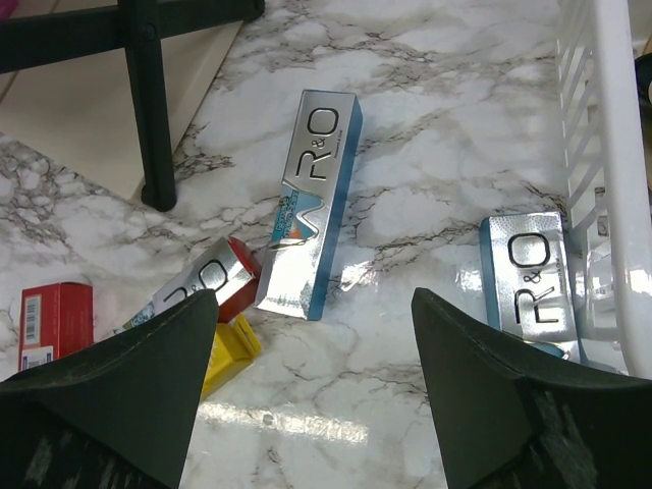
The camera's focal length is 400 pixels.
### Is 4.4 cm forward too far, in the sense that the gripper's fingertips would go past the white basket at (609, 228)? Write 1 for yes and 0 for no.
1

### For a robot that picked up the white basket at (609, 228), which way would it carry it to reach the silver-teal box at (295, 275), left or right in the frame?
left

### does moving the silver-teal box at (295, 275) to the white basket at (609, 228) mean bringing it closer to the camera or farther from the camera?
closer

